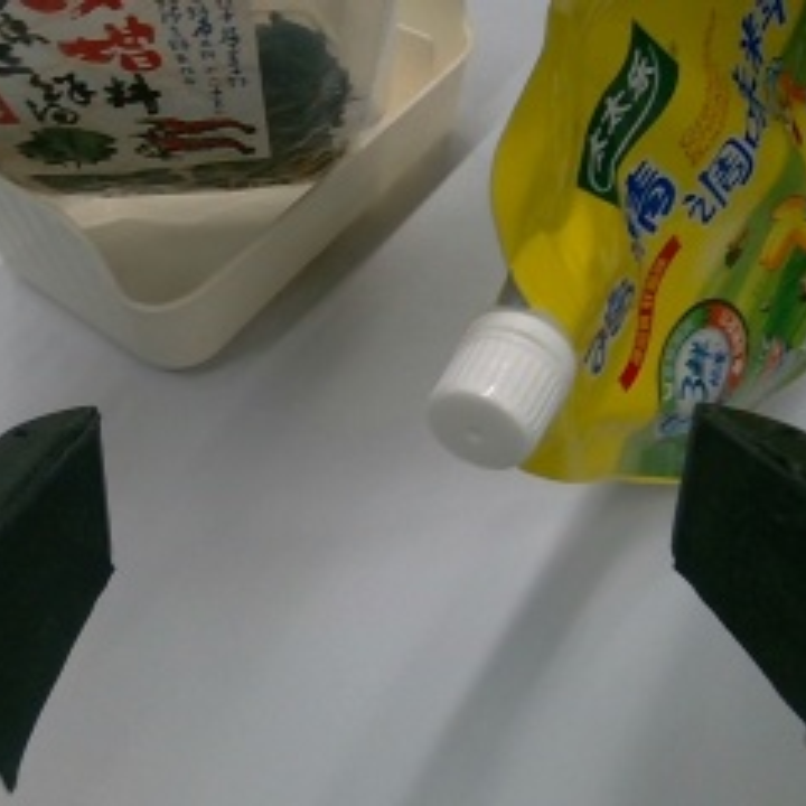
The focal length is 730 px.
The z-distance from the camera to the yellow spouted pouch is 0.164m.
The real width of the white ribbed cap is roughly 0.019m.
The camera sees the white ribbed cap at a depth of 0.119m.
